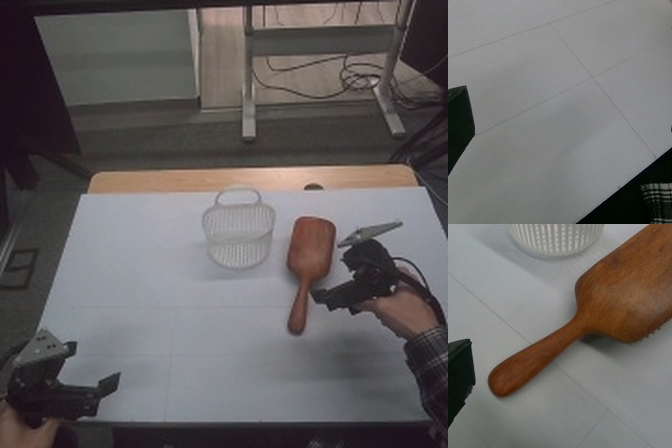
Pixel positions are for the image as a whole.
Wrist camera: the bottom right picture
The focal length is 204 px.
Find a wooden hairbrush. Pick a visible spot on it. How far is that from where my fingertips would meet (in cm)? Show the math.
Where the fingertips would meet: pixel (570, 347), depth ~ 11.2 cm
Wooden hairbrush: pixel (617, 312), depth ~ 16.7 cm
Ahead = object depth - fingertip depth = 16.7 - 11.2 = 5.5 cm
Right of the fingertips ~ 4.3 cm
Down from the fingertips ~ -2.6 cm
Total distance = sqrt(ahead**2 + right**2 + down**2) = sqrt(5.5**2 + 4.3**2 + (-2.6)**2) = 7.4 cm
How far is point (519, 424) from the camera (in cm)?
18.0
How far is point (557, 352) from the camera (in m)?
0.181
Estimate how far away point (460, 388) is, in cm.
8.0
